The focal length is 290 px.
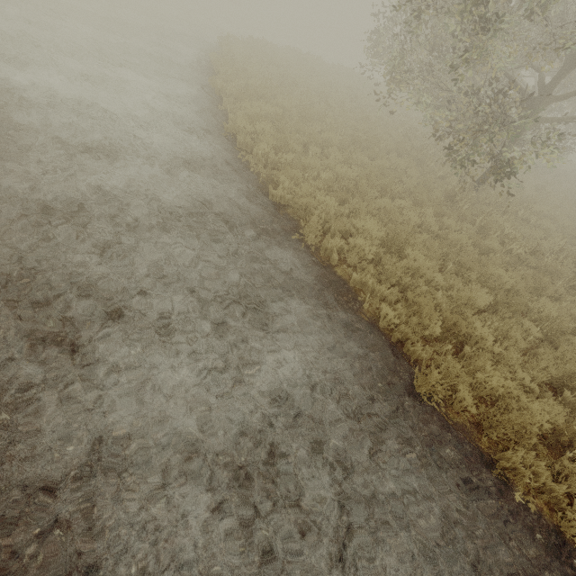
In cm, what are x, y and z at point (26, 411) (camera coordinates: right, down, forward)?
(-265, 125, 292)

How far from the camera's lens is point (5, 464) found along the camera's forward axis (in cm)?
262

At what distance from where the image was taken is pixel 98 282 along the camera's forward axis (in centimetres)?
418

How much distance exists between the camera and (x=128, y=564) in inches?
96.7

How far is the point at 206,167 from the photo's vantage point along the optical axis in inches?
287

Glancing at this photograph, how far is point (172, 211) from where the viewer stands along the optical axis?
575cm

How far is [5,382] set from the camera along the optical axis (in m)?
3.03

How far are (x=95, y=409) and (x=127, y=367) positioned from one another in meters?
0.54

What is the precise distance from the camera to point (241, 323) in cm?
446

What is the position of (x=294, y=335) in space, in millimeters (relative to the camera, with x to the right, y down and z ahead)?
(108, 756, 4605)

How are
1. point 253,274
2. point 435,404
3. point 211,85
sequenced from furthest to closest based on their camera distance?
1. point 211,85
2. point 253,274
3. point 435,404

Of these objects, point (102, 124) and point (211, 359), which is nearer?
point (211, 359)

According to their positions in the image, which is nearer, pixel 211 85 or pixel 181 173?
pixel 181 173

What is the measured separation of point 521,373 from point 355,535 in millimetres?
4115

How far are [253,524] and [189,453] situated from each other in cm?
96

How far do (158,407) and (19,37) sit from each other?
43.9ft

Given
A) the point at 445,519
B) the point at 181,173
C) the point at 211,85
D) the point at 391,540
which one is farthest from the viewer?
the point at 211,85

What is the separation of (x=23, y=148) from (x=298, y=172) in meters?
5.76

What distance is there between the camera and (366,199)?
792 cm

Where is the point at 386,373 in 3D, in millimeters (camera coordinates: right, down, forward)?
(1584, 1367, 4629)

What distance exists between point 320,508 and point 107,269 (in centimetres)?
429

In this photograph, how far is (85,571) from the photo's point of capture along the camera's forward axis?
2.36 m

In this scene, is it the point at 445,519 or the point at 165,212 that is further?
the point at 165,212
